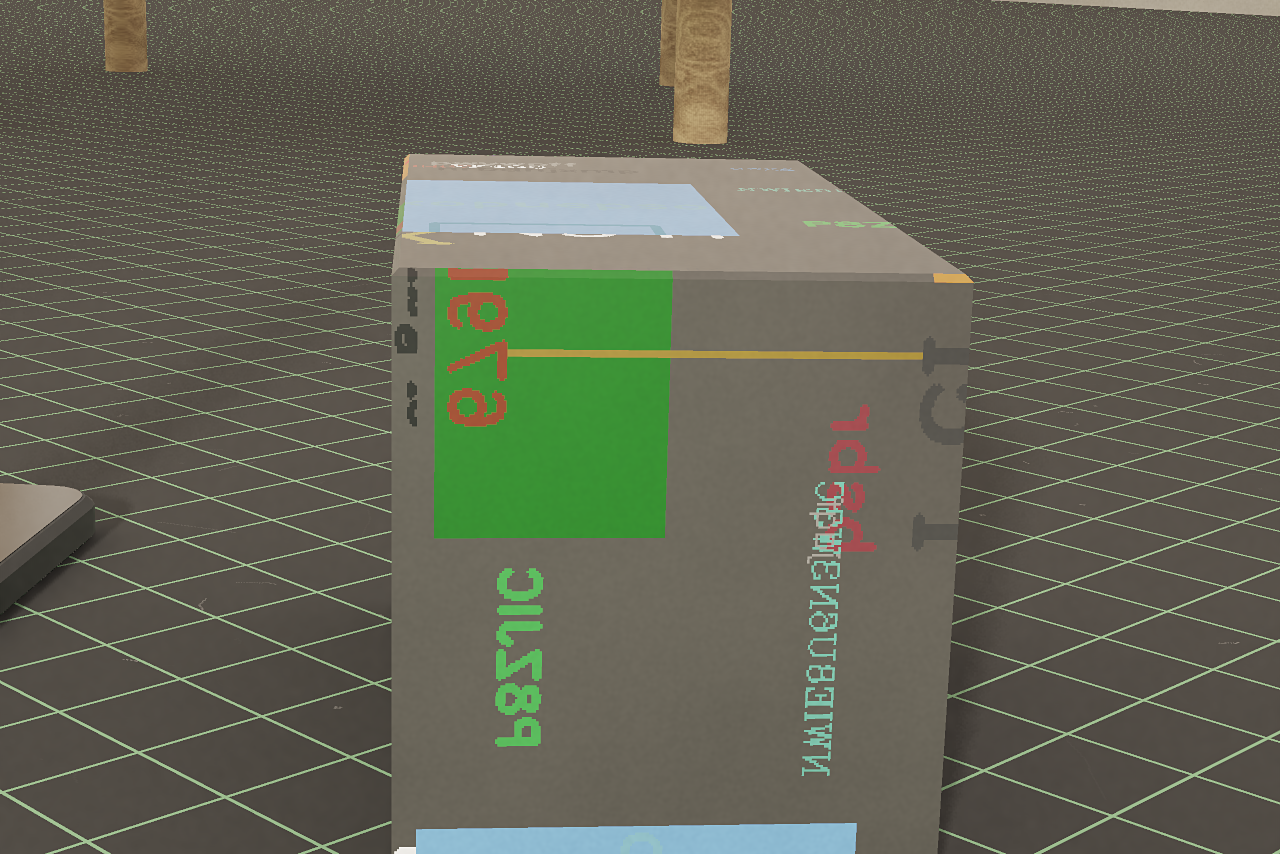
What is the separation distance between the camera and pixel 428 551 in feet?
0.773

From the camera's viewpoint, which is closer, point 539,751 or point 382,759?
point 539,751

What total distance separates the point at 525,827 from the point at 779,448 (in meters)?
0.052

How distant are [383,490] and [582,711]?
186 millimetres

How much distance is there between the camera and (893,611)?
0.795ft

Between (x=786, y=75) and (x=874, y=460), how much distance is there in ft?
4.546

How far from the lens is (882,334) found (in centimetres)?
23.5

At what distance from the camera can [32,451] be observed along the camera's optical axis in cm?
44.4

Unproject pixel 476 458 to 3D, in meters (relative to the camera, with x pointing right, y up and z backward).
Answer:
(-0.018, -0.003, -0.234)

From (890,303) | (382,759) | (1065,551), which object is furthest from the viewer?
(1065,551)

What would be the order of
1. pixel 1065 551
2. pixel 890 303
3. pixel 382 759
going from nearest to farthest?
pixel 890 303
pixel 382 759
pixel 1065 551

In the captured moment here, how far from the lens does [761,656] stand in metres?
0.242

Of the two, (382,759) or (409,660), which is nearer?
(409,660)

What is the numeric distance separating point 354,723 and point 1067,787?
0.099 m

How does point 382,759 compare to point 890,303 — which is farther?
point 382,759

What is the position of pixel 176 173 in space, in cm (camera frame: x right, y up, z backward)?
(-19.8, 10.8, -91.2)

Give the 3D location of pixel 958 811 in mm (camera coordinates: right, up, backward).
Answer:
(41, -50, -276)

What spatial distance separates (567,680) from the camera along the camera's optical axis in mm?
241

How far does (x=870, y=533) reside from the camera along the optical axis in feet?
0.787

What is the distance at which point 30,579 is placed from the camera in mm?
350

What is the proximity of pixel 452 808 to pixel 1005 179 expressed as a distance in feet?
2.525

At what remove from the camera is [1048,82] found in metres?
1.598
